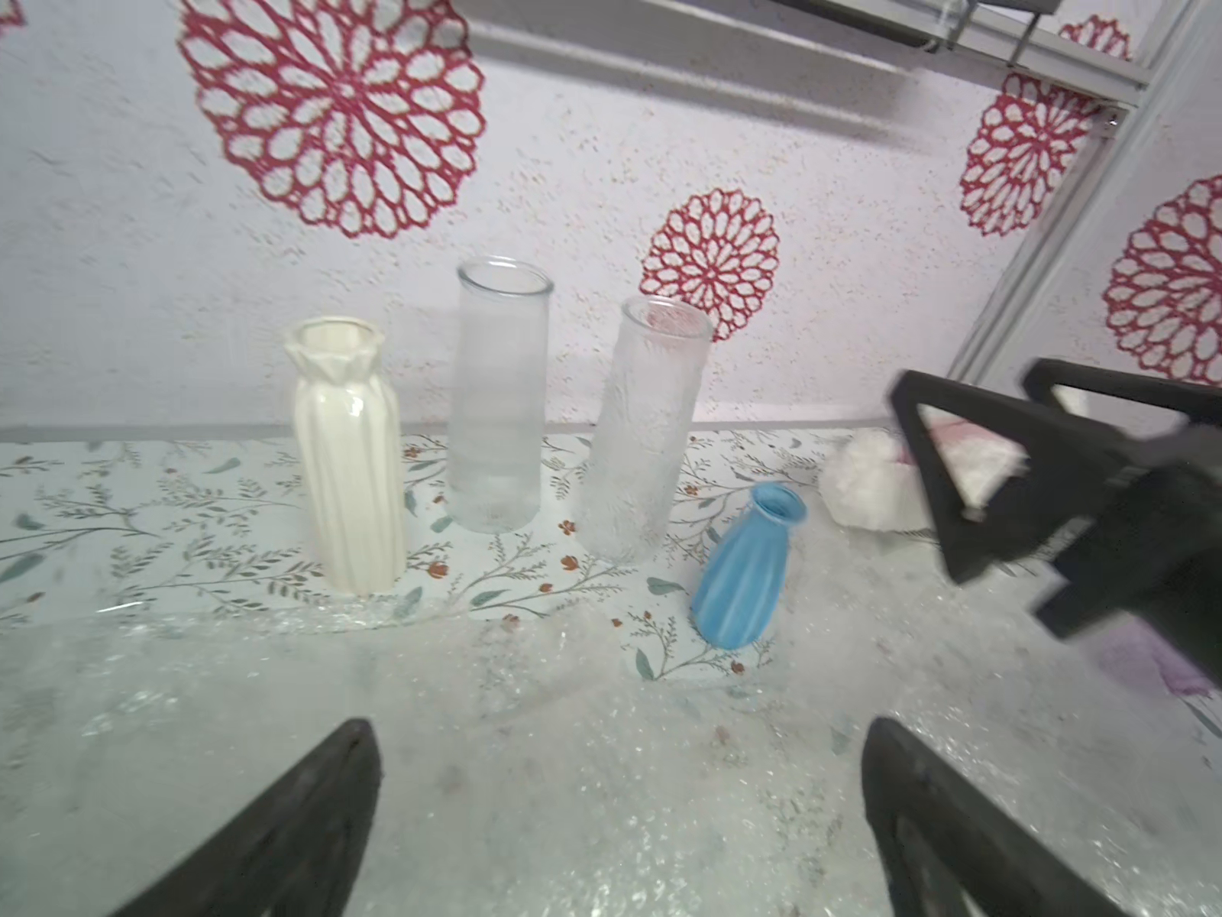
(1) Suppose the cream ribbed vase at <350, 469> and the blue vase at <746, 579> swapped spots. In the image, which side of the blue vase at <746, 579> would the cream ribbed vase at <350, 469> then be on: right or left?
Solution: Right
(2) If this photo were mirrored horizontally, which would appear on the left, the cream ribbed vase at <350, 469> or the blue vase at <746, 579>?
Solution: The blue vase
